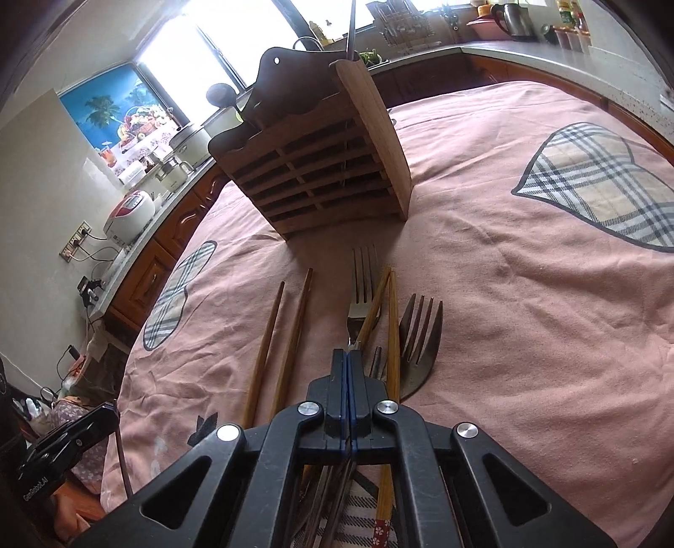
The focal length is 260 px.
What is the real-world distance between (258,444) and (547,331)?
139mm

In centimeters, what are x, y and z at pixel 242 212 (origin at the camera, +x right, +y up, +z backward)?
(-17.2, 13.1, -40.7)

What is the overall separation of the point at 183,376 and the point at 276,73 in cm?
30.3

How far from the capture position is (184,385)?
20.4 centimetres

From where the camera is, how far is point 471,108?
0.944 feet

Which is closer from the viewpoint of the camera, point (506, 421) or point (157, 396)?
point (506, 421)

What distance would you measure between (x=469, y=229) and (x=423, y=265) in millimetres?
45

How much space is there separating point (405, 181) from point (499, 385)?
0.588ft

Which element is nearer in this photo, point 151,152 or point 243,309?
point 243,309

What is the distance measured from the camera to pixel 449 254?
6.46 inches

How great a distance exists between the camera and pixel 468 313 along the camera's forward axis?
0.433 ft

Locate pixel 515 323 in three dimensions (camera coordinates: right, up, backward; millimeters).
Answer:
(92, -18, -115)

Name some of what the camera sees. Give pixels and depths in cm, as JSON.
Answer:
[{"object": "steel fork", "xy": [363, 287], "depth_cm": 18.1}]

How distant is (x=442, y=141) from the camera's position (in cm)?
25.8

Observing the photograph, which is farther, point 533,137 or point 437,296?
point 533,137

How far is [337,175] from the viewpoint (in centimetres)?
19.1

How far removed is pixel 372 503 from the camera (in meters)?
0.094

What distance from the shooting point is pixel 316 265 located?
22.2cm
